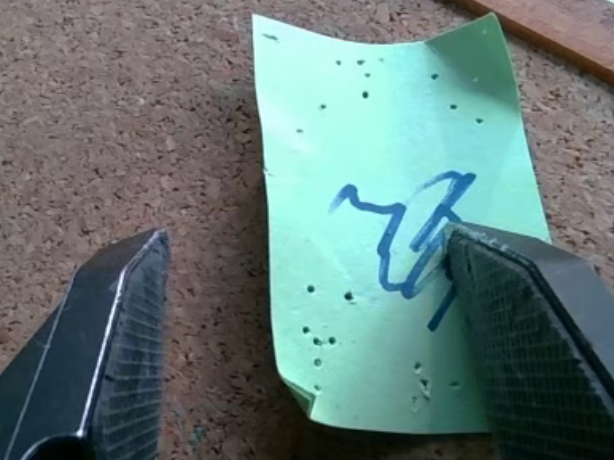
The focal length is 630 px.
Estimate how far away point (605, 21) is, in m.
0.128
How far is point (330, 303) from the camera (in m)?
0.103
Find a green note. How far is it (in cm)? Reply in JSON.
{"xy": [395, 140], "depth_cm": 11.9}
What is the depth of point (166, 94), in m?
0.128
